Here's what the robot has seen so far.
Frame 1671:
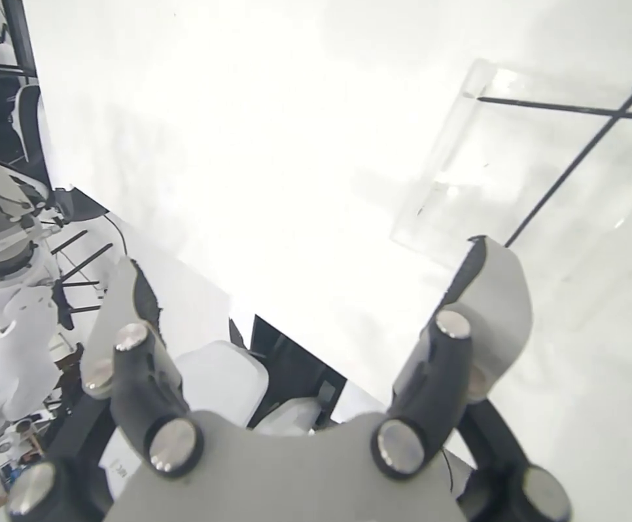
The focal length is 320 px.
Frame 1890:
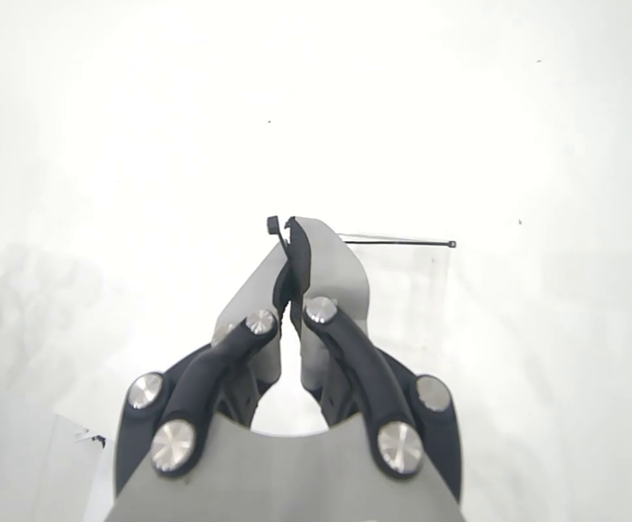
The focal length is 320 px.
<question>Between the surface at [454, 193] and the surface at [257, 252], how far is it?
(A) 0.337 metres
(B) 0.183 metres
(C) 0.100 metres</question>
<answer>(B) 0.183 metres</answer>
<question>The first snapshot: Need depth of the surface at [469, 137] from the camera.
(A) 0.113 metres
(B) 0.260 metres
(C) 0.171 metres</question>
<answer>(C) 0.171 metres</answer>
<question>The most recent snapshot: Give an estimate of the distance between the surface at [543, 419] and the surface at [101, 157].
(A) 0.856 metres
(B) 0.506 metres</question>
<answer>(B) 0.506 metres</answer>
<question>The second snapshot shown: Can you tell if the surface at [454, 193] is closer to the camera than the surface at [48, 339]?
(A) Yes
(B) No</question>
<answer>(A) Yes</answer>
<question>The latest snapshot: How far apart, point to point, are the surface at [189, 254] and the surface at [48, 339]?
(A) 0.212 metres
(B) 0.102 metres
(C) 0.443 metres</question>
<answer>(A) 0.212 metres</answer>
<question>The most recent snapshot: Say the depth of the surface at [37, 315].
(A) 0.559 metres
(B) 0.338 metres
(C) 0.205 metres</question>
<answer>(B) 0.338 metres</answer>
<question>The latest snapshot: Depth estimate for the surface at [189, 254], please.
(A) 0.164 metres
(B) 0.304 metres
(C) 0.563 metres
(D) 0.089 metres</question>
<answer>(B) 0.304 metres</answer>
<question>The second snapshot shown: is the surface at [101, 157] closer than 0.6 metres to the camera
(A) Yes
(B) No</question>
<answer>(A) Yes</answer>
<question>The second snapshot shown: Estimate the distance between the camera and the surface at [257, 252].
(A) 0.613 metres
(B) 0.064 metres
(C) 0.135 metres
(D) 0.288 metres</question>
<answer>(D) 0.288 metres</answer>
